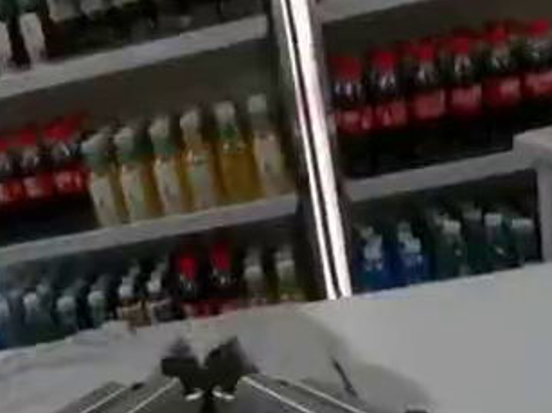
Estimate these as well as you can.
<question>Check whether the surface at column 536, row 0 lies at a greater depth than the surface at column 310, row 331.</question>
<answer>yes</answer>
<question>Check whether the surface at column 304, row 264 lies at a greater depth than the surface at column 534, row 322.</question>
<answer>yes</answer>
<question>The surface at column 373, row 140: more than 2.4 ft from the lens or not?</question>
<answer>yes</answer>
